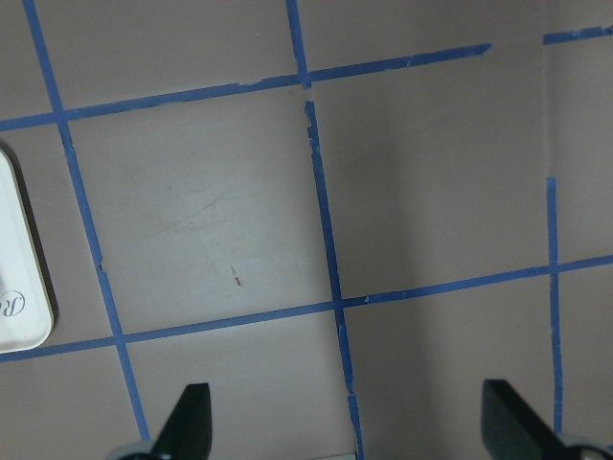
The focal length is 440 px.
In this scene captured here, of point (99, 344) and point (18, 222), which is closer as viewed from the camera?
point (18, 222)

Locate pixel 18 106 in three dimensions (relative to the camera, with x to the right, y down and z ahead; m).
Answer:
(-0.282, -0.118, 0.426)

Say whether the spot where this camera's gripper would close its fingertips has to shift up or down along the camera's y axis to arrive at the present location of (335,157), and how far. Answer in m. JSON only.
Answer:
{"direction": "up", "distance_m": 0.131}

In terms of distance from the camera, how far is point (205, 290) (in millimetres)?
478

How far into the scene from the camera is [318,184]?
0.457 meters

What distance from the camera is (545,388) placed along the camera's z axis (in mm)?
524

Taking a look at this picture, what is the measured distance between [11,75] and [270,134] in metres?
0.251

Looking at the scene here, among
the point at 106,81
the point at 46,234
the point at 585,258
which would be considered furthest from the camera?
the point at 585,258

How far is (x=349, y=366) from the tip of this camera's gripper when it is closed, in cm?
36.1

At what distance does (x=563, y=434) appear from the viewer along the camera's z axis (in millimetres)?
540

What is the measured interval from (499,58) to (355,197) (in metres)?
0.196

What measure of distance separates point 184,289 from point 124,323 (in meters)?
0.076

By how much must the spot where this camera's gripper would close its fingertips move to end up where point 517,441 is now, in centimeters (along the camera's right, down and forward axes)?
(4.5, -0.1, -4.0)

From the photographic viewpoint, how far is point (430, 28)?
42.7 cm

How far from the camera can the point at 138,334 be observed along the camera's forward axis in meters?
0.486

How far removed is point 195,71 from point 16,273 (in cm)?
28.1

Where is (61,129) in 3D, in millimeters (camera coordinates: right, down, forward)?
(-244, -97, 433)

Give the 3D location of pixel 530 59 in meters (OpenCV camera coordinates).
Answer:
(0.217, -0.168, 0.438)

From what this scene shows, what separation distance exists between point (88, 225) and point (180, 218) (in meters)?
0.094

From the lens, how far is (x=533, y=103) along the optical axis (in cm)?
44.8

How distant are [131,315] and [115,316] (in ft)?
0.057

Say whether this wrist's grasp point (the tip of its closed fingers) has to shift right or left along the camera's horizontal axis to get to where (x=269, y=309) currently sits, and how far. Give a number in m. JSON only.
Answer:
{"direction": "left", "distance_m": 0.057}

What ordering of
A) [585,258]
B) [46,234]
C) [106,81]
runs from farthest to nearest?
[585,258], [46,234], [106,81]

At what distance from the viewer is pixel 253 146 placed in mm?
445

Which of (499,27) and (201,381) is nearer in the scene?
(499,27)

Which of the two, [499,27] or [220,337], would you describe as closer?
[499,27]

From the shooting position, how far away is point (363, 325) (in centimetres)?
49.5
